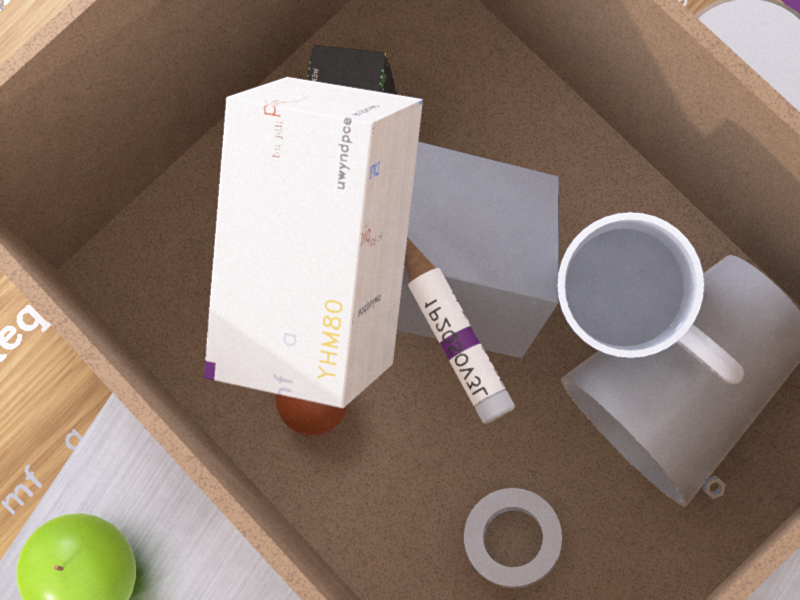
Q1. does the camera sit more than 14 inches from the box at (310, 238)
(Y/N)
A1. Y.

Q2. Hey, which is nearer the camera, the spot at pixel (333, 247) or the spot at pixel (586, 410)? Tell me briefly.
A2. The spot at pixel (333, 247), by the look of it.

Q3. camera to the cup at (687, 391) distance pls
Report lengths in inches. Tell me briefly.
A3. That's 34.1 inches.

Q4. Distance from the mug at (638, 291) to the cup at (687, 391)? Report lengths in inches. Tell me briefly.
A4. Roughly 2.2 inches.

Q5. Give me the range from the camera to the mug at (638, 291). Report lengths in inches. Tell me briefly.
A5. Close to 34.5 inches.

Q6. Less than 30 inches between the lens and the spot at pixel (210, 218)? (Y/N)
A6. N.

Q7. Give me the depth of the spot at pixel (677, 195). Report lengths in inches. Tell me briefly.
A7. Somewhere near 38.5 inches.

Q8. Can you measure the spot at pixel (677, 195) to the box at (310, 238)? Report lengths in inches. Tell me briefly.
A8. About 11.6 inches apart.

